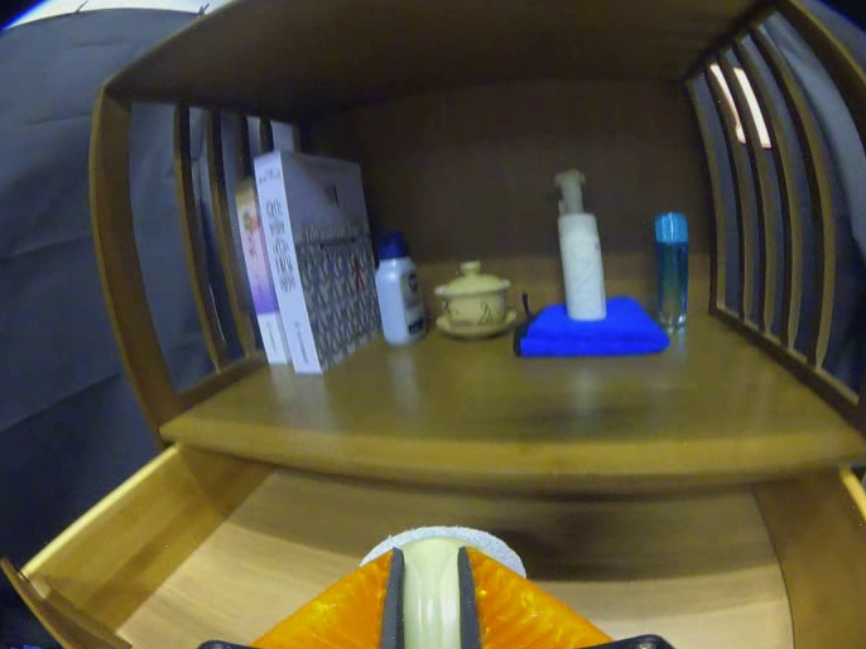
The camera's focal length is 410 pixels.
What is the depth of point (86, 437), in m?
0.644
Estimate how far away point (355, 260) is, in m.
0.445
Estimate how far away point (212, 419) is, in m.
0.314
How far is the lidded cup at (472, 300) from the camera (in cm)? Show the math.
True span ~ 7.3 cm
Edge pixels: (437, 305), (508, 295)
Span in the image = sqrt((508 - 437)**2 + (305 - 295)**2) = 72 px
Distance from the camera = focal length * true span / span in the image = 410 * 7.3 / 72 = 41.6 cm
